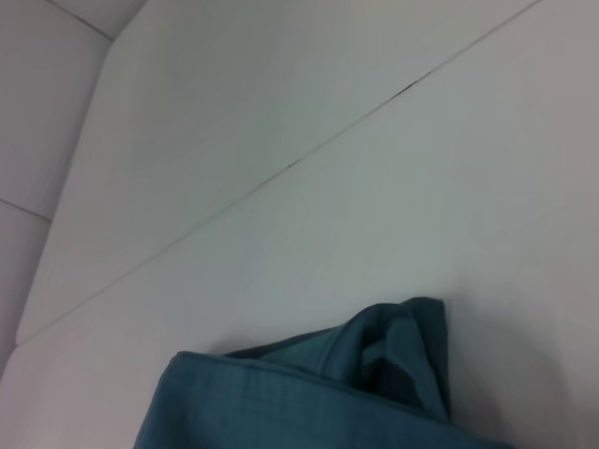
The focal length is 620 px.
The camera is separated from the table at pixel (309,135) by forty-six centimetres.
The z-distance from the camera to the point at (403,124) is thirty-eight centimetres.
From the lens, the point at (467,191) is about thirty-one centimetres away.
